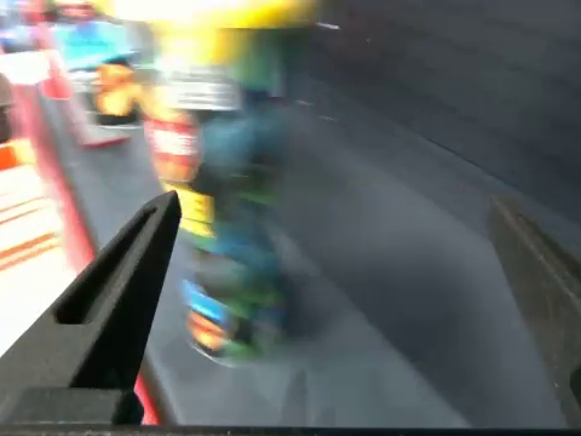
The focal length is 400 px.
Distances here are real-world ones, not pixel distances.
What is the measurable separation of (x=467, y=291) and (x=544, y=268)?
0.24m

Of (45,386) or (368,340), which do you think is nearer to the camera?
(45,386)

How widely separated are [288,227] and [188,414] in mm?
183

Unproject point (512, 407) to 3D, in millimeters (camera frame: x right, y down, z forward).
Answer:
(138, 118, 241)

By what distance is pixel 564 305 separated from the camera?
0.272 feet

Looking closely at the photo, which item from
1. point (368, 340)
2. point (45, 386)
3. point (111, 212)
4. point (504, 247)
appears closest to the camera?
point (45, 386)

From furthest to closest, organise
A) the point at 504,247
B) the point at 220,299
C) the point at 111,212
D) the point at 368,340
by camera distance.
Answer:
the point at 111,212
the point at 368,340
the point at 220,299
the point at 504,247

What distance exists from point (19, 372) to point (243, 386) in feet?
0.66

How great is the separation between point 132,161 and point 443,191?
332 millimetres

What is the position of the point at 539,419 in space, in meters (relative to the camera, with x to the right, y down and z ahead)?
(0.153, 0.124, 0.237)

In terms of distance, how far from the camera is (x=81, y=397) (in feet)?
0.20

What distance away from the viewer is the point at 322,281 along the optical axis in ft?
1.06

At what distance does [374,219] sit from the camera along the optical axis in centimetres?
38.4

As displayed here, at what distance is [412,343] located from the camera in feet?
0.91

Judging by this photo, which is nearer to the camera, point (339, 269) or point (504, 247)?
point (504, 247)

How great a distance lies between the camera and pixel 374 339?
27.9 cm

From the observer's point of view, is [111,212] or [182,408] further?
[111,212]

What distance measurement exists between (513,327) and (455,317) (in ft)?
0.14

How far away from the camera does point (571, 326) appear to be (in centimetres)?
8.0

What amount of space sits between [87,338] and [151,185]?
14.00 inches

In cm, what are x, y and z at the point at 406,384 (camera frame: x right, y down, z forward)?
(7.4, 10.7, 25.3)

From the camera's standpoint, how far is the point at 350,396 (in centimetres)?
24.5

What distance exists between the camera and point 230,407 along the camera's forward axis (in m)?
0.24
